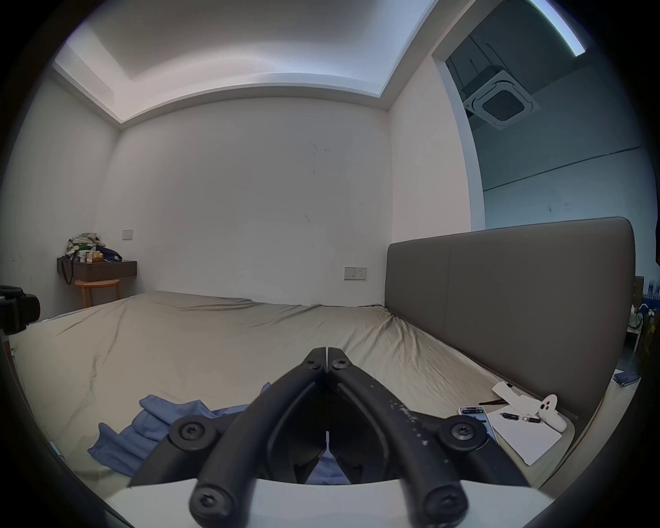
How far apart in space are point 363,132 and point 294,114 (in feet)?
2.108

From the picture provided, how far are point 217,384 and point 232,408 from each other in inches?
4.65

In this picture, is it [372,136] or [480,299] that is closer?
[480,299]

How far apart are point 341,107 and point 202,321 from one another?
2014 mm

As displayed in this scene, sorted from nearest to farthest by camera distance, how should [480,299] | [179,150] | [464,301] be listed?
[480,299], [464,301], [179,150]

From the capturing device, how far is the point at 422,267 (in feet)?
3.214

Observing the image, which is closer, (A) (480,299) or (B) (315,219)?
(A) (480,299)

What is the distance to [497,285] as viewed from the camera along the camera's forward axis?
1.621ft

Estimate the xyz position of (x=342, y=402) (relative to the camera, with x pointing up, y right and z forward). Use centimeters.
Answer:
(-5.9, 0.5, 7.1)

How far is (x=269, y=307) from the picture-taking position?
1.273 m

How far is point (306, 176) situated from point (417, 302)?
1198mm

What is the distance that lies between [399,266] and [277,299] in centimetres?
91.7

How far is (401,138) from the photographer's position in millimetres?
1306

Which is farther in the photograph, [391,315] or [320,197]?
[320,197]

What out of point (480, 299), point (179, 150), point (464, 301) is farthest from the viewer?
point (179, 150)

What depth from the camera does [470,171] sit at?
27.66 inches

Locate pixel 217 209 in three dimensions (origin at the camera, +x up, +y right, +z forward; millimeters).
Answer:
(432, -889, 1336)

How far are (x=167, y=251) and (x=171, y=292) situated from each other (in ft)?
1.154

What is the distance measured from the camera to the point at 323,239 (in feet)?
4.772

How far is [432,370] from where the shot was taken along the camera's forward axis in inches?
21.65

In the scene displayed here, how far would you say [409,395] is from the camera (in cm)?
43.0

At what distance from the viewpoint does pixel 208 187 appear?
1.315 m

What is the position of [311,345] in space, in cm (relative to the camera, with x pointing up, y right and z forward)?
(-33.4, -7.9, 76.3)
